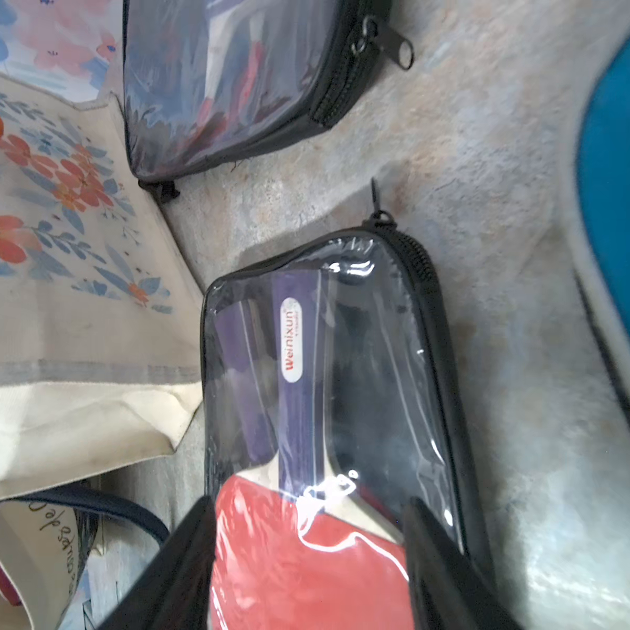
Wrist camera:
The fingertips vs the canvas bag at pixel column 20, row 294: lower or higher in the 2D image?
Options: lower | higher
lower
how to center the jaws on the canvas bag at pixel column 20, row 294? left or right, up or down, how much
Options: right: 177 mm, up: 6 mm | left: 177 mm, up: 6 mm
left: 177 mm, up: 6 mm
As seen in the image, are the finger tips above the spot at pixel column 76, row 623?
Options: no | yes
yes
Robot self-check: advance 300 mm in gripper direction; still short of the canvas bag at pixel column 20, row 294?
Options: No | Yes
No
